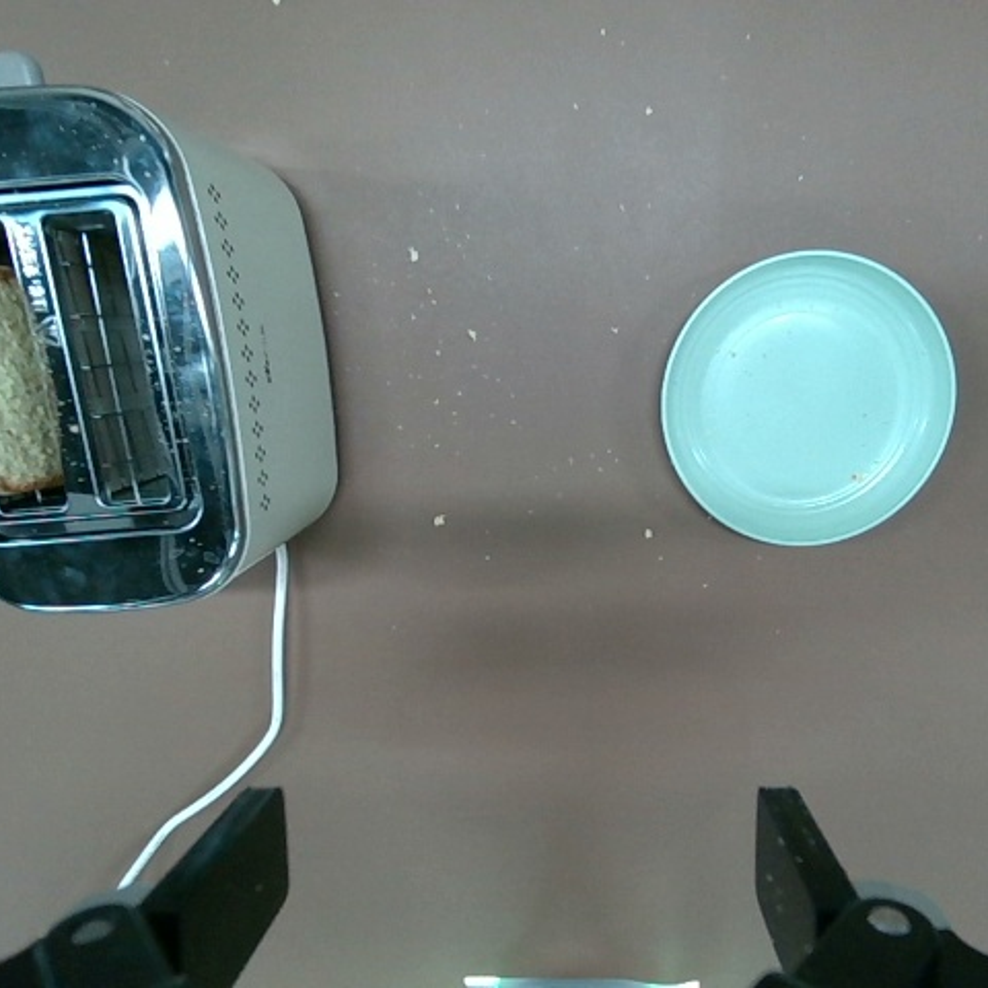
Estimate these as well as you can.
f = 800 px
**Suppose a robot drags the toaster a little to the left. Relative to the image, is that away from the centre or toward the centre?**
away from the centre

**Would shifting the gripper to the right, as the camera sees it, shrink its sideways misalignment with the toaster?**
no

